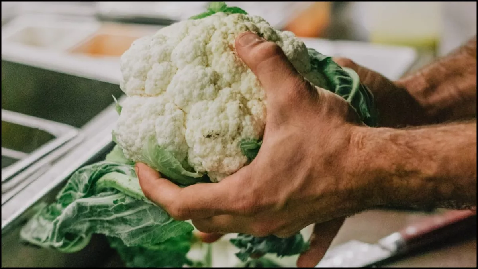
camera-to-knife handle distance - 21.9 inches
